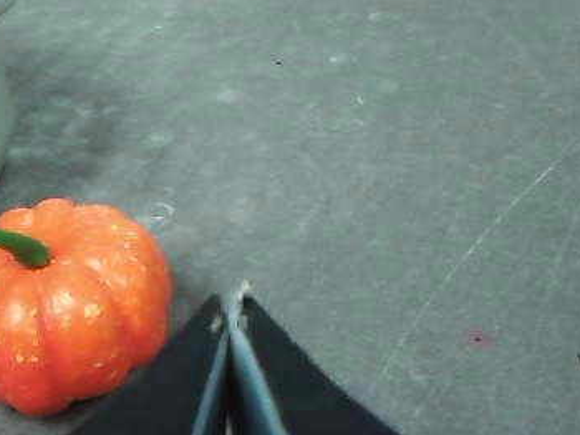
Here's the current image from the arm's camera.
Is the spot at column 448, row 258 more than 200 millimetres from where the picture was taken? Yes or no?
Yes.

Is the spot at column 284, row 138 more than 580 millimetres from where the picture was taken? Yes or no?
No.

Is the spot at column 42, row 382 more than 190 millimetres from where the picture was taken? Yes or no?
Yes.

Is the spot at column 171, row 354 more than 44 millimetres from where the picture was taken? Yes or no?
Yes.

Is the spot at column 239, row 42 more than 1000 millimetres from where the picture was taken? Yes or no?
No.

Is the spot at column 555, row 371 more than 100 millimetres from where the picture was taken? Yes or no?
Yes.

